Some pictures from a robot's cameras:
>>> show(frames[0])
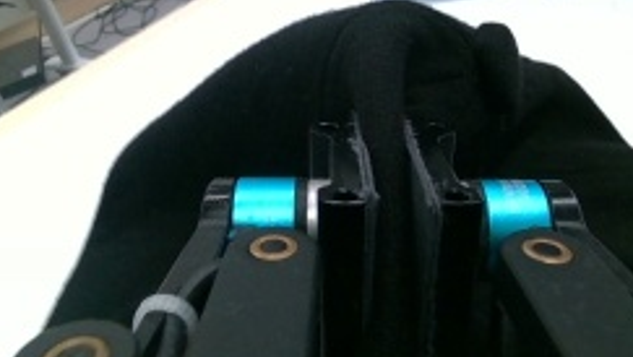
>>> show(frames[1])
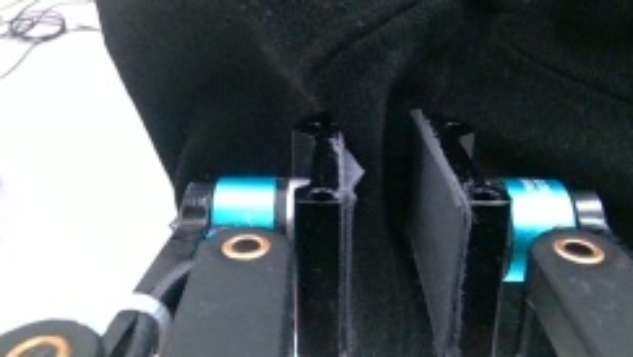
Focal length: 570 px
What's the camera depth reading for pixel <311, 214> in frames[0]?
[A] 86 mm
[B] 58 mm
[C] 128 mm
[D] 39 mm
A
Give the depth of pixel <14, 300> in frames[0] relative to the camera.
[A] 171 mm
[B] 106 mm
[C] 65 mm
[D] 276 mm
D
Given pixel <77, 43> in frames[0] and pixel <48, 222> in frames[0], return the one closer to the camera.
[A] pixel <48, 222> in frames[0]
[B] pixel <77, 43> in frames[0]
A
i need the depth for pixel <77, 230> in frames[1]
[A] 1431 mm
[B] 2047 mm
A
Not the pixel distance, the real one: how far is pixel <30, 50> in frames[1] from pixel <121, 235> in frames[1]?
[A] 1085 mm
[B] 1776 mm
A
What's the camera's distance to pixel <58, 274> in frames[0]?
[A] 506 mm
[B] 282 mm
B
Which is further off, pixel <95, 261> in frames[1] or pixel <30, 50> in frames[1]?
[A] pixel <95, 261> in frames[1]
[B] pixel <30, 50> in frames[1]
B
